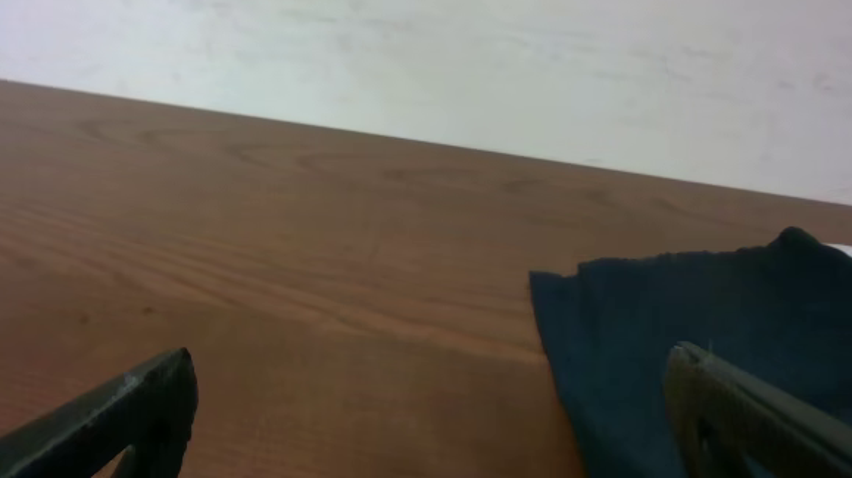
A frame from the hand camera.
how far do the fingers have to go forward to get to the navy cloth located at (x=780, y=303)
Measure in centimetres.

Around 22.7 cm to go.

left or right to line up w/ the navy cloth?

The answer is right.

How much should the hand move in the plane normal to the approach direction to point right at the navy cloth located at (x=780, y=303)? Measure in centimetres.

It's 26.8 cm right and 14.1 cm down.

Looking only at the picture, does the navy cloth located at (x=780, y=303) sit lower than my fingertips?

No.

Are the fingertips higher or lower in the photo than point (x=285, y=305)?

In the photo, the fingertips appear lower than point (x=285, y=305).

